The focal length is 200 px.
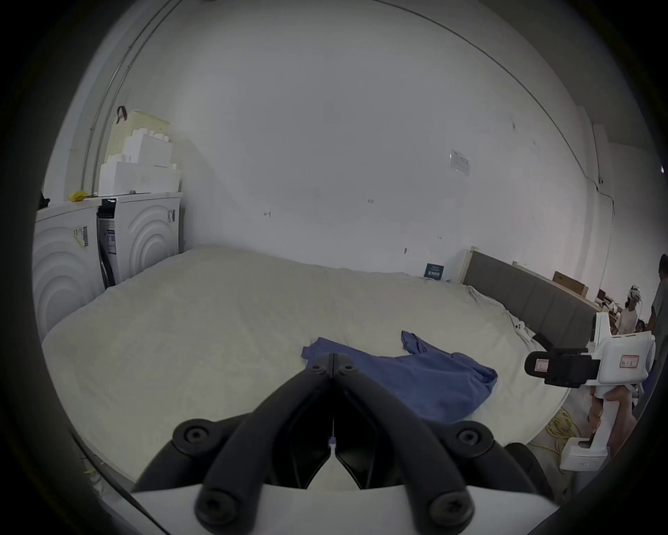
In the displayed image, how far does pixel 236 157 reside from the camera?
105.6cm

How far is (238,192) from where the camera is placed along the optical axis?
1.130 metres

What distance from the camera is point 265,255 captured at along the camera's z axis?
1.190 metres

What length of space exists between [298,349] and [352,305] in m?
0.346

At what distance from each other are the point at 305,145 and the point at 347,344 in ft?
3.819

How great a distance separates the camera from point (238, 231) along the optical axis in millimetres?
1203

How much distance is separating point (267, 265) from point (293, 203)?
444 millimetres

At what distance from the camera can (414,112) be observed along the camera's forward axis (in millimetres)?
1063

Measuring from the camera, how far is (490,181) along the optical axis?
1.281m

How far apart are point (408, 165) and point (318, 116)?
695 mm

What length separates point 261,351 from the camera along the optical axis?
0.440 metres

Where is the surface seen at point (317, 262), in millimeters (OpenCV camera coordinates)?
(-114, -40, 1328)

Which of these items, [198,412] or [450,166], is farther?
[450,166]

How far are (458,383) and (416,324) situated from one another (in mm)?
327

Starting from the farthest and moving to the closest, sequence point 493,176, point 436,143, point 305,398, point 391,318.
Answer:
point 493,176
point 436,143
point 391,318
point 305,398

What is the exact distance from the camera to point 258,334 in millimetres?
497

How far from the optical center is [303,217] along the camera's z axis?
123.2 centimetres

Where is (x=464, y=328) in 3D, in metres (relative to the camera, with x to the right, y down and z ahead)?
(0.579, 0.267, 0.727)

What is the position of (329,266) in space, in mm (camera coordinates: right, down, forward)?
(-30, -7, 1348)

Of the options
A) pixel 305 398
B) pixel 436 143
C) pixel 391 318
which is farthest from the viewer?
pixel 436 143

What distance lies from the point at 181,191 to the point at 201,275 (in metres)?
0.845

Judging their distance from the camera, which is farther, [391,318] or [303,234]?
[303,234]

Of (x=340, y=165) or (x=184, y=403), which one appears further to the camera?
(x=340, y=165)
